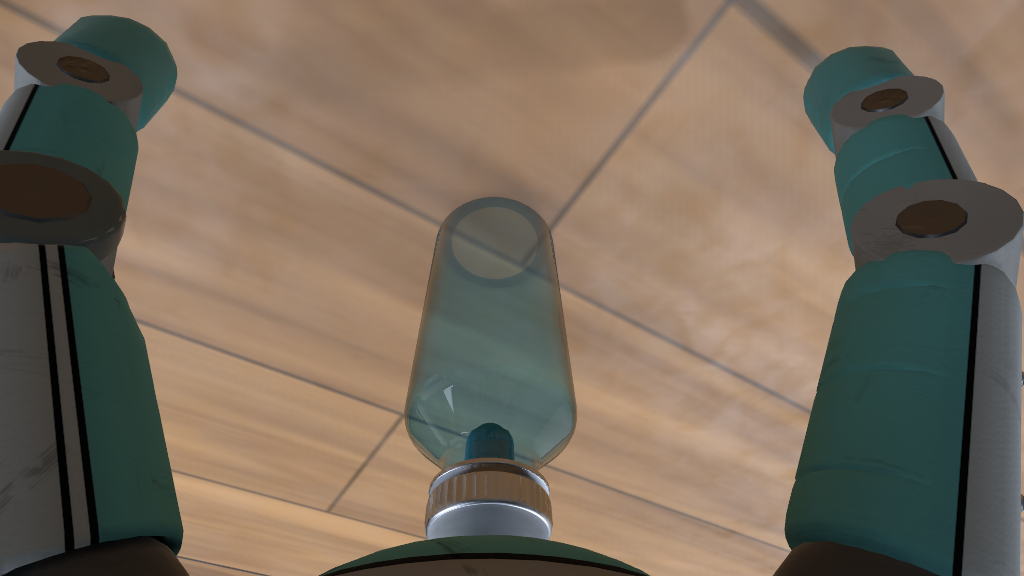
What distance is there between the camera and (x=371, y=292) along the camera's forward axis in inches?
9.60

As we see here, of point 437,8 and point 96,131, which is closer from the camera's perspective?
point 96,131

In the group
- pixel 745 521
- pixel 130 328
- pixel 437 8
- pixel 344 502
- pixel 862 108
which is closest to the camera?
pixel 130 328

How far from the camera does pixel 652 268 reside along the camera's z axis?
238 millimetres

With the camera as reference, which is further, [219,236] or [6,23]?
[219,236]

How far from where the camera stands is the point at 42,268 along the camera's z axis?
69 millimetres

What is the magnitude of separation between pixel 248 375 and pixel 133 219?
0.10 meters

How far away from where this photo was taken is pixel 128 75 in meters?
0.11

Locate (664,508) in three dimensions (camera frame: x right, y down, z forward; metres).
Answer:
(0.113, 0.163, 0.375)

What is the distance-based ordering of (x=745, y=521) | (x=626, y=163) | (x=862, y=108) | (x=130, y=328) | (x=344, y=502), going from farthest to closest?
(x=745, y=521) → (x=344, y=502) → (x=626, y=163) → (x=862, y=108) → (x=130, y=328)

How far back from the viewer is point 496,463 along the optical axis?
124mm

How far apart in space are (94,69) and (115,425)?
0.08 m

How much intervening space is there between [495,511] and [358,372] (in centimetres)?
17.9

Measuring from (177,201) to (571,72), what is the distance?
16.9cm

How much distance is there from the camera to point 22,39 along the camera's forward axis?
173mm

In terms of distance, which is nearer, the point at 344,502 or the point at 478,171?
the point at 478,171

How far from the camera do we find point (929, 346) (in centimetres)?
6.7

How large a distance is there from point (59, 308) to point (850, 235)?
0.13 m

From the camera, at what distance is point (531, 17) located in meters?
0.17

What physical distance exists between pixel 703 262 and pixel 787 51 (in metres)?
0.09

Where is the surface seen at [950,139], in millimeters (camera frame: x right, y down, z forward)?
(83, -28, 96)

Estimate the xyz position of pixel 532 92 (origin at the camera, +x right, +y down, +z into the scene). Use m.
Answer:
(0.008, -0.072, 0.187)

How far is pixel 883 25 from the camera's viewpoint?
0.17 metres
